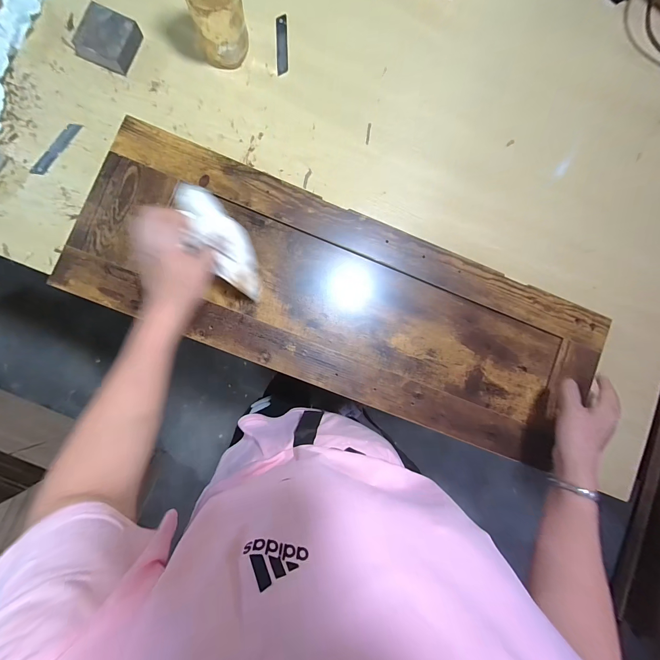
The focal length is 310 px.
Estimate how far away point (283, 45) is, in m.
0.50
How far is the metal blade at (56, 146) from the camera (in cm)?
46.2
